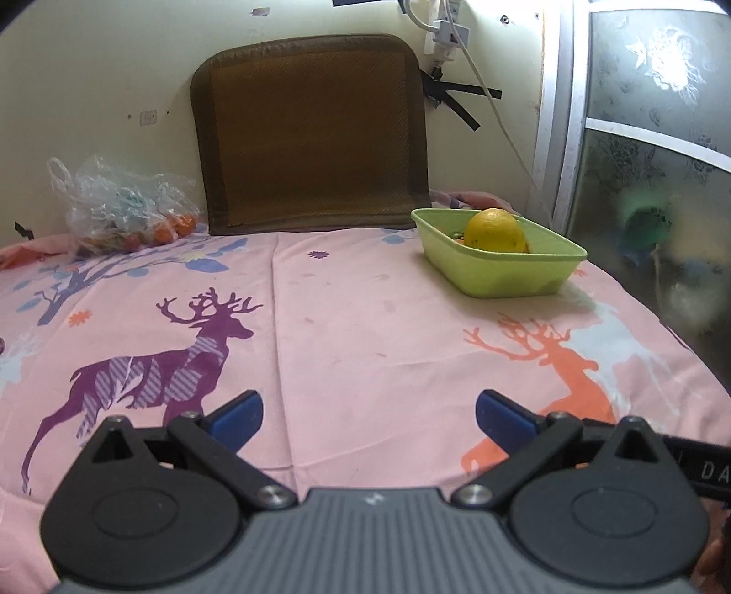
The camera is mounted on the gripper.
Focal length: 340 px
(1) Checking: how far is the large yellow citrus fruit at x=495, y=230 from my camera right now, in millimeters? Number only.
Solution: 319
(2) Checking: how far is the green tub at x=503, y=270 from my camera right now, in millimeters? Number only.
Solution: 301
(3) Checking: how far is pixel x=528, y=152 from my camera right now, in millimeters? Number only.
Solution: 627
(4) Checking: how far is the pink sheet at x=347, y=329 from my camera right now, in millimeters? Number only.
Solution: 275
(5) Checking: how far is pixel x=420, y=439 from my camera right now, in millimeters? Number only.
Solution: 188
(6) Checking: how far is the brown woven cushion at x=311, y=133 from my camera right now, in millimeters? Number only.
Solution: 502
